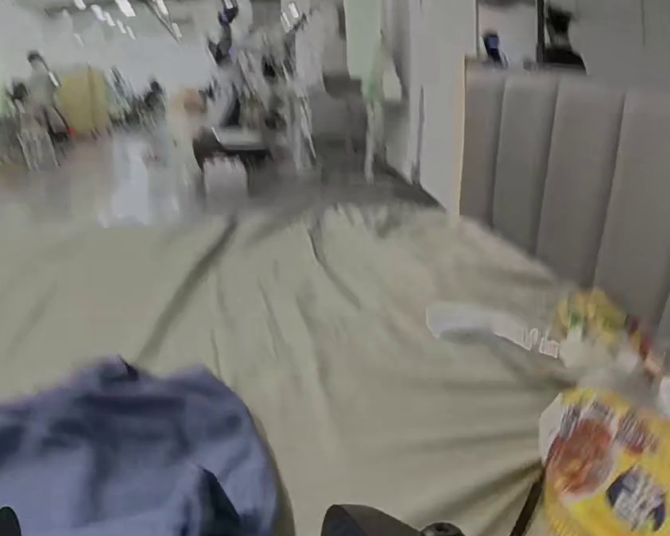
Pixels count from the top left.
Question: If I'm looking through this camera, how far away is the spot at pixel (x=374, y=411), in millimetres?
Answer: Approximately 430 mm

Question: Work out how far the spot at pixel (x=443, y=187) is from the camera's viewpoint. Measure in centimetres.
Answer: Approximately 309.9 cm

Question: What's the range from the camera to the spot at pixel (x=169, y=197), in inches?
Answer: Approximately 127.6 in

